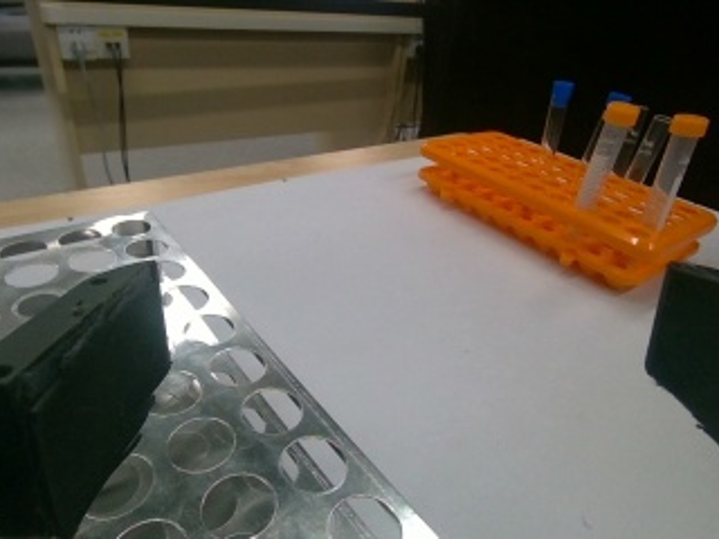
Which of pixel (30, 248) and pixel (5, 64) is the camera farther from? Pixel (5, 64).
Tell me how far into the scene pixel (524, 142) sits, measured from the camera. 0.53 meters.
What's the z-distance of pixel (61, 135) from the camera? 1.45 meters.
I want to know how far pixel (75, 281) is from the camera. 0.20 meters.
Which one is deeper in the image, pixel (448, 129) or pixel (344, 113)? Pixel (344, 113).
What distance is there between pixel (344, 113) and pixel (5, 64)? 2.64 meters.
